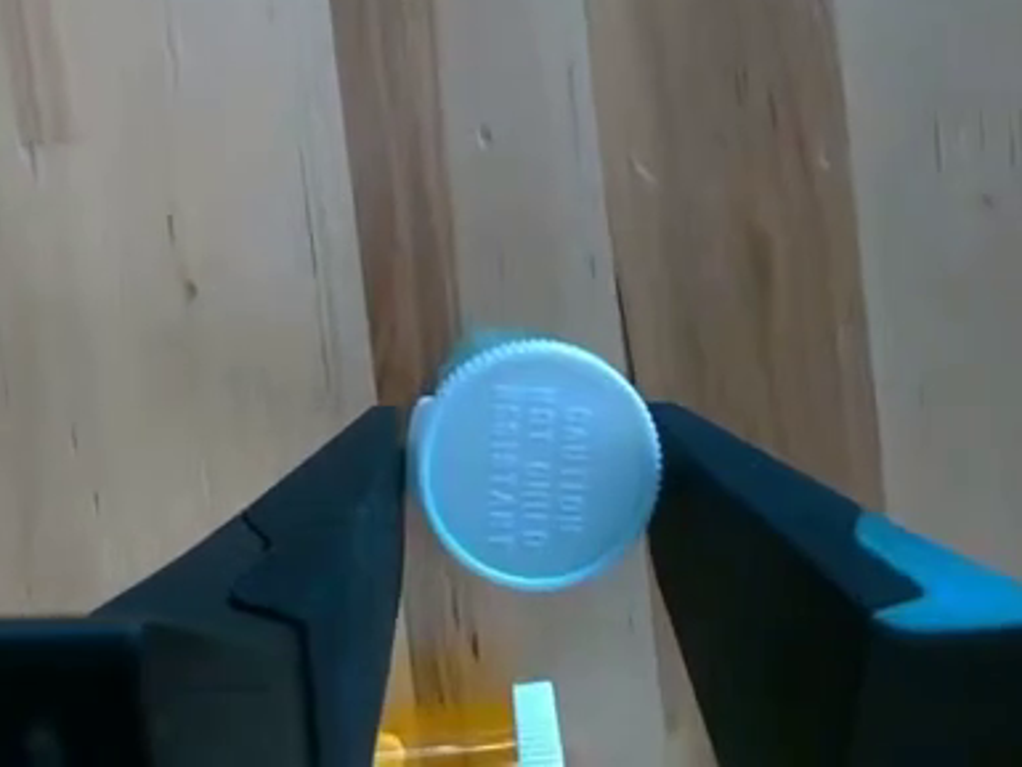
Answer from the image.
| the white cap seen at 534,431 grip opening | 26 millimetres |
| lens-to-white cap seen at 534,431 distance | 90 millimetres |
